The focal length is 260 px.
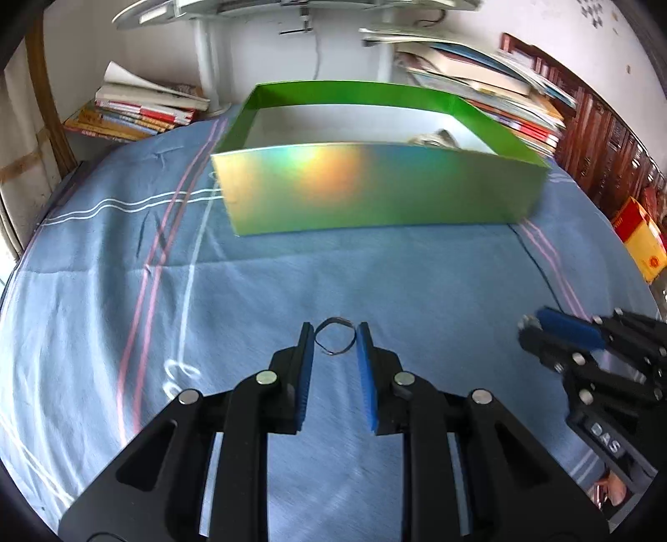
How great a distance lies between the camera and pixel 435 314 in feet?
0.504

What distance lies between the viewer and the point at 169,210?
0.210m

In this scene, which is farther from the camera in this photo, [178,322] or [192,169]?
[192,169]

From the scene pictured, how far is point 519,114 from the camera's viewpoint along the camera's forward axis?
283 millimetres

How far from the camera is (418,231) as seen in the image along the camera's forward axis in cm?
19.8

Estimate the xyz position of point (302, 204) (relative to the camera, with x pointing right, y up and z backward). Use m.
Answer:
(-0.021, 0.041, -0.171)

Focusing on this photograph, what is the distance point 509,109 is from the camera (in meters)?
0.279

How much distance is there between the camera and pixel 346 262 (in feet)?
0.582

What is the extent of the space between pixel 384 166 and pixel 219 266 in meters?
0.133

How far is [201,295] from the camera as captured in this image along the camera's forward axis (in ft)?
0.514

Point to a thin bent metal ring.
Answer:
(335, 337)

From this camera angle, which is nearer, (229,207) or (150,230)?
(229,207)

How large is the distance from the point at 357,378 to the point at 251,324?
7.0 centimetres

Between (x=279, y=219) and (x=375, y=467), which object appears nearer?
(x=375, y=467)

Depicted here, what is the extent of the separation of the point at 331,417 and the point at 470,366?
0.287 ft

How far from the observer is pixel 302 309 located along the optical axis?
0.155 meters

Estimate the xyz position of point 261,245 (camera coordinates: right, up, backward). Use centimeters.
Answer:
(-5.3, 1.4, -18.5)

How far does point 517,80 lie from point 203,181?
0.459 m
